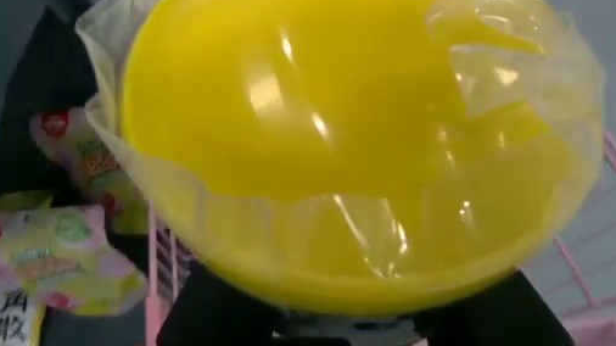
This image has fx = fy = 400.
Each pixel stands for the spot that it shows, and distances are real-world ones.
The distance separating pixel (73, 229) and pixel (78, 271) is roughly 2.5 in.
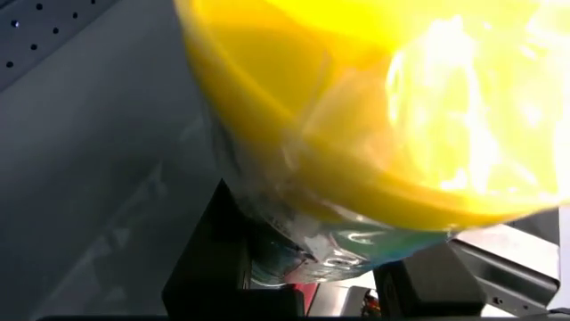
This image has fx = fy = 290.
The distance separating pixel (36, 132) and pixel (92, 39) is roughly 4.3 in.
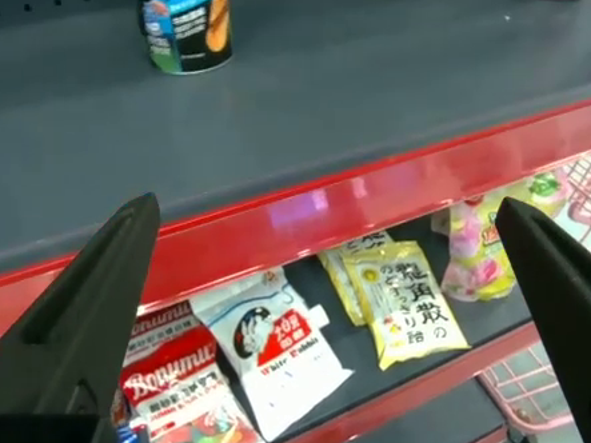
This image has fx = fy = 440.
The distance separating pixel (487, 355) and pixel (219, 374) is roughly 15.2 in.
